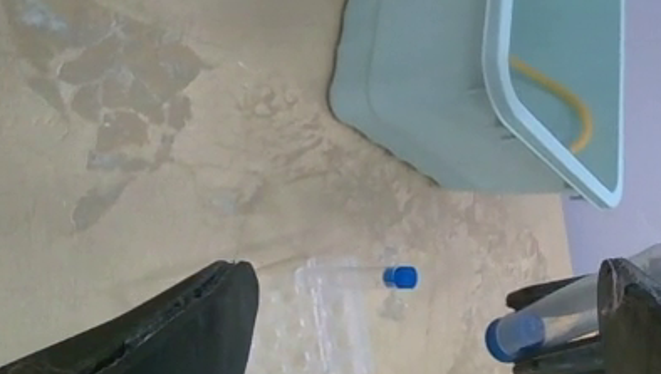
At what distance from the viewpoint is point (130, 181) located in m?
0.374

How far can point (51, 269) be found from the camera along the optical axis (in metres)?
0.341

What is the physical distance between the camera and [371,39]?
1.556 feet

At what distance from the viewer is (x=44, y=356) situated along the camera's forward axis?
100 mm

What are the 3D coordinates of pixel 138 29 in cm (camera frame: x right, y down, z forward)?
(-9.5, -8.0, 38.4)

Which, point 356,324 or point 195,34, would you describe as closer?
point 195,34

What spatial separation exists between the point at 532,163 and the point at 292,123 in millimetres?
157

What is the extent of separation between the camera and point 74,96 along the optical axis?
1.169 ft

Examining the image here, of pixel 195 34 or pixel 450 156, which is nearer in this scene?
pixel 195 34

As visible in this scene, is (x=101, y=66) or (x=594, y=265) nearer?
(x=101, y=66)

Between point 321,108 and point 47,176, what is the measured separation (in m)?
0.192

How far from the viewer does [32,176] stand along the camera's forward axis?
33.8 centimetres

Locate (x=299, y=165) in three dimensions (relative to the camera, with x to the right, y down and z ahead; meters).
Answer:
(-0.017, -0.014, 0.469)

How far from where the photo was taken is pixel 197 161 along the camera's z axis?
16.00 inches

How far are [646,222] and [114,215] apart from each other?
598mm

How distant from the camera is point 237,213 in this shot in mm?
426

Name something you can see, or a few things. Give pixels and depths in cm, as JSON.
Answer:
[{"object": "teal bin", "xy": [411, 31], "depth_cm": 44.7}, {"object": "amber hose", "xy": [559, 89], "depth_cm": 57.0}]

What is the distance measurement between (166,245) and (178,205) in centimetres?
2.2
